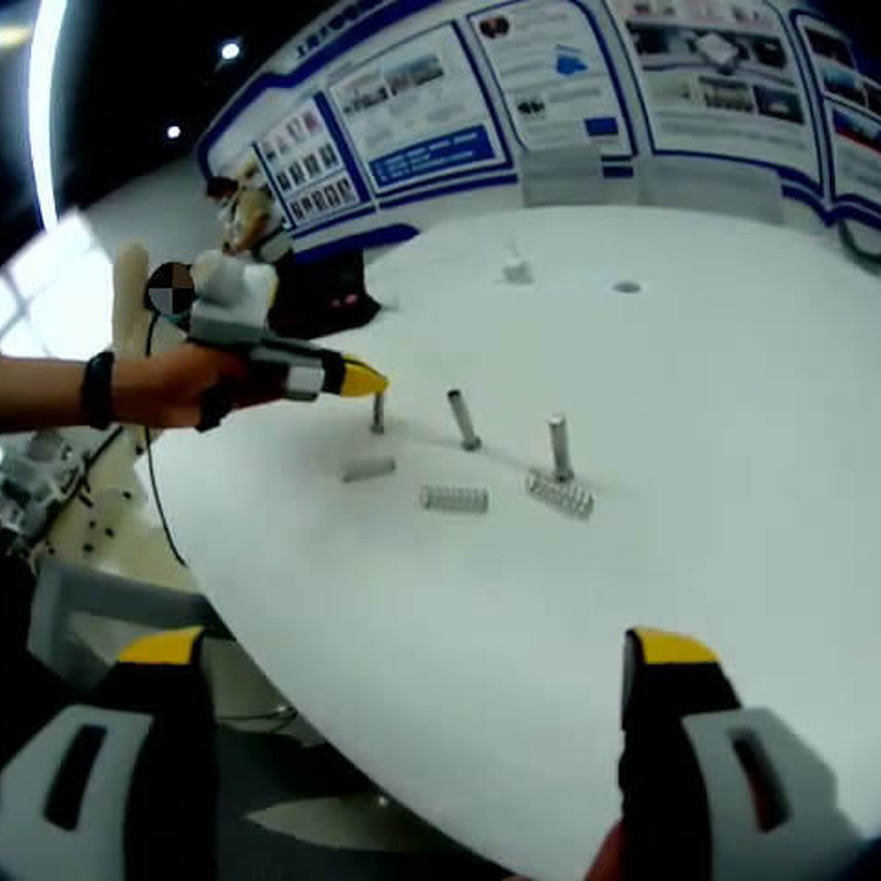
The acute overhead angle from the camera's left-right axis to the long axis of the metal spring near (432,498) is 13°.
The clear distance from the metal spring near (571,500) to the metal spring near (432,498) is 3.0 centimetres.
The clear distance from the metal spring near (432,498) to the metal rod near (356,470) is 5.2 centimetres.
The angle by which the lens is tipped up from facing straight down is 50°.
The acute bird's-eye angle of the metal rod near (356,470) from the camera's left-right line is 1°.
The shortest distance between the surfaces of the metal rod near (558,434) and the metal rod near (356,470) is 14.0 centimetres.
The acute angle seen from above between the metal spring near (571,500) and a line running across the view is 44°.
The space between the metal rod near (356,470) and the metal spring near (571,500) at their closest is 12.3 centimetres.
